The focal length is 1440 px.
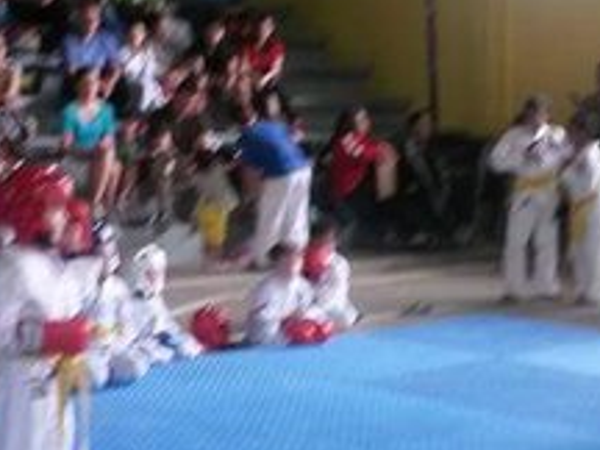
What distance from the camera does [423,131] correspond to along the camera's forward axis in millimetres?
12939

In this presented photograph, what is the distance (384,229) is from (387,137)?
121cm

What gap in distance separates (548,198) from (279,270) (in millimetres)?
2348

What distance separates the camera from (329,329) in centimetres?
821

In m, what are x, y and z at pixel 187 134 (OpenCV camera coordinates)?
(-0.91, -0.74, 12.01)

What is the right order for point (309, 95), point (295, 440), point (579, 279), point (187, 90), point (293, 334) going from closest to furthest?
point (295, 440) → point (293, 334) → point (579, 279) → point (187, 90) → point (309, 95)

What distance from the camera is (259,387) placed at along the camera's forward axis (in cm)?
694

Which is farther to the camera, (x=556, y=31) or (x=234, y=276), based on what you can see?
(x=556, y=31)

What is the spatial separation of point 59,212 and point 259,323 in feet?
12.0

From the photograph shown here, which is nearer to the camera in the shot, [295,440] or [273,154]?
[295,440]

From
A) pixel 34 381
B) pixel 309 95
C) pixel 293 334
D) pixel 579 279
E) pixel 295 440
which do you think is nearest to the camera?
pixel 34 381

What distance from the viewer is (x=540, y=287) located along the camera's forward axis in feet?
32.1

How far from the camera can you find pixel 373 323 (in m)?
8.85

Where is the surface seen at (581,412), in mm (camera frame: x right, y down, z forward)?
(1258, 839, 6369)

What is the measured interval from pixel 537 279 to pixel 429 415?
365 cm

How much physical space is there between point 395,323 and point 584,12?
581 cm

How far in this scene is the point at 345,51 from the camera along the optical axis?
16.1m

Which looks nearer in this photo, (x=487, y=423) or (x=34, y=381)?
(x=34, y=381)

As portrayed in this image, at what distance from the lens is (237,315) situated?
9008 millimetres

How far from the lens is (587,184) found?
31.0ft

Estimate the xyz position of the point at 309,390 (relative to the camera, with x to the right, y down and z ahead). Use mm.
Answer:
(50, 782, 6868)

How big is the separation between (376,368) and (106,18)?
6.50 m

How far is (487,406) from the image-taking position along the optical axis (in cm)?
648
